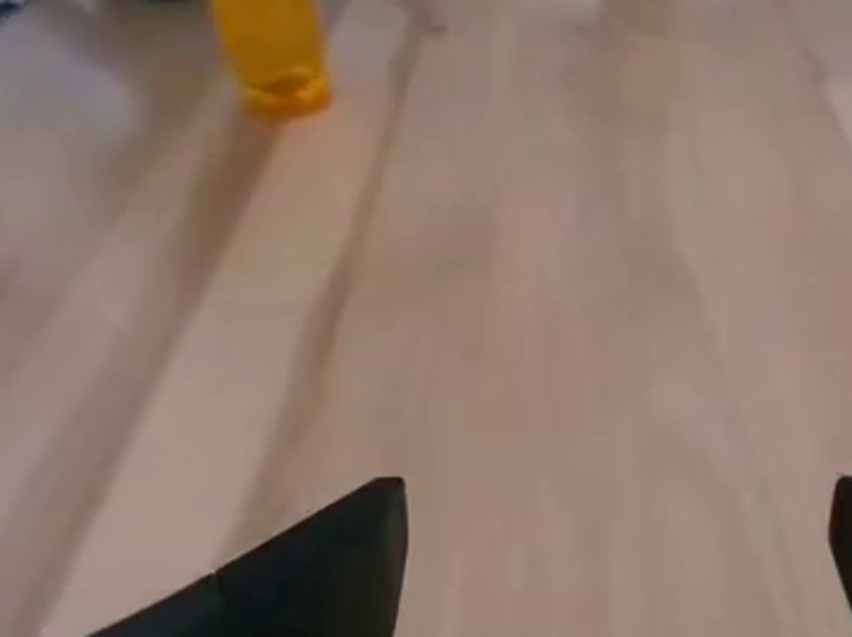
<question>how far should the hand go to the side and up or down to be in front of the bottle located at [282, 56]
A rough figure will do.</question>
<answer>Correction is 118 millimetres left and 67 millimetres up.</answer>
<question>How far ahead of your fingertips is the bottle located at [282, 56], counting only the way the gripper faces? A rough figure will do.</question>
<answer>245 millimetres.</answer>
